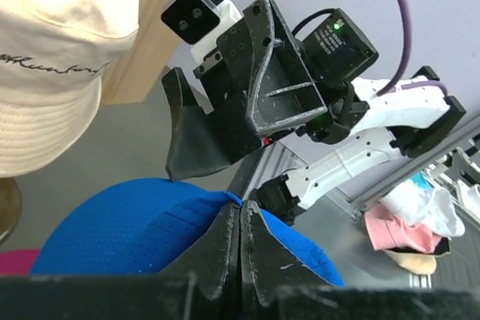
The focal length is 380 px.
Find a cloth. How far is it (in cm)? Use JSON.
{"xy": [390, 232], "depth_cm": 95.7}
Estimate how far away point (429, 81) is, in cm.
54.5
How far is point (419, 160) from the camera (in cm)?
92.1
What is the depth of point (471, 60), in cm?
75.6
